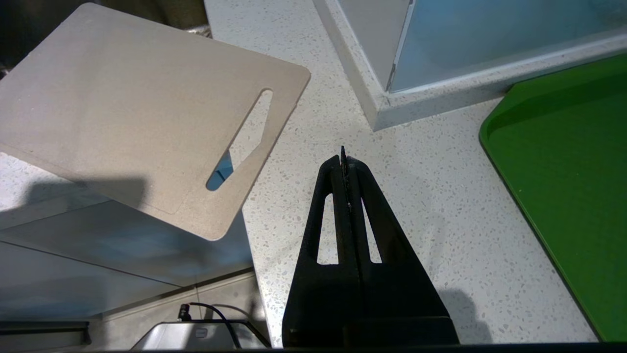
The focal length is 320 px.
| the green board at (563,186) camera depth | 34.3 centimeters |
| farther item, the point at (108,260) vs the point at (9,234) | The point at (108,260) |
| sensor-to-point at (259,146) distance | 37.0 centimeters |
| the point at (169,250) distance to camera | 67.8 centimeters |
